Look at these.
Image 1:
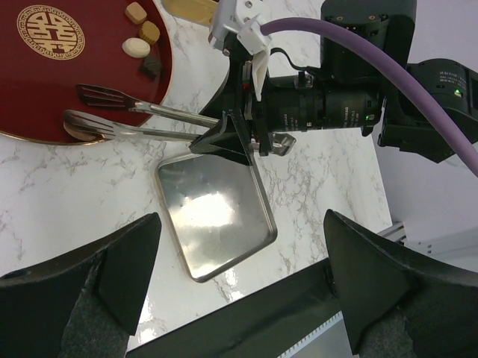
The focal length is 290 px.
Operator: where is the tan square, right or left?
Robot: Left
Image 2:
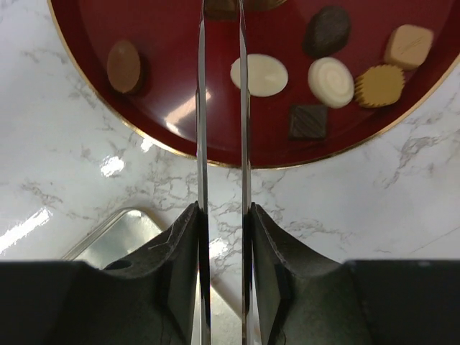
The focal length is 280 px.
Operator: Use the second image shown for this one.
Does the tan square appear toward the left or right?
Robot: Right
